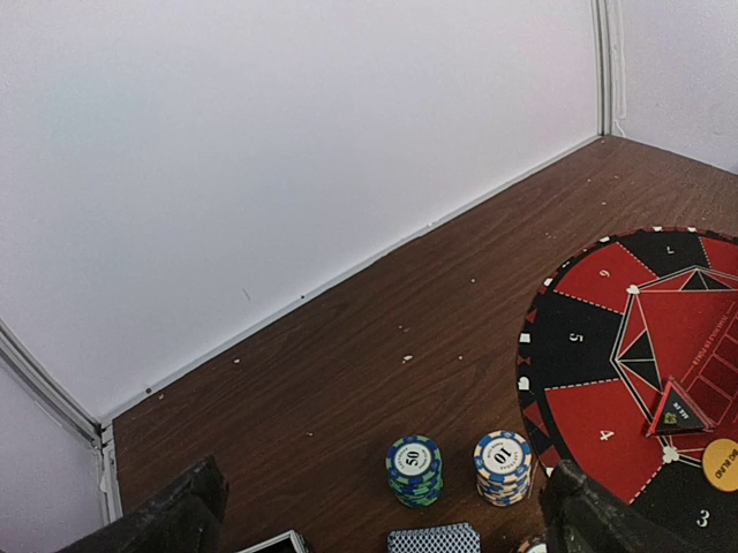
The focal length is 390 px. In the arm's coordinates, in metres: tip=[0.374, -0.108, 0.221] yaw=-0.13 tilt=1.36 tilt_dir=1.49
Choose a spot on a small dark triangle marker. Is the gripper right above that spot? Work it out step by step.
Small dark triangle marker: at (677, 415)
Where the gripper would land: below the picture
Offset right in the picture ~ 0.216 m
Offset up in the picture ~ 0.099 m
Picture right, in the arm's axes = (cos(yaw), sin(yaw)) = (cos(-0.13), sin(-0.13)) = (0.992, -0.130)
Picture up, in the arm's axes = (-sin(yaw), cos(yaw)) = (0.130, 0.992)
Move = offset right * picture right + offset up * picture up = 0.216 * (0.992, -0.130) + 0.099 * (0.130, 0.992) = (0.227, 0.070) m
Target = tip + move = (0.374, -0.108) + (0.227, 0.070) = (0.601, -0.038) m
Length of the move = sqrt(0.227**2 + 0.070**2) = 0.238 m
Lined up (within 0.02 m)? 0.238 >= 0.02, so no
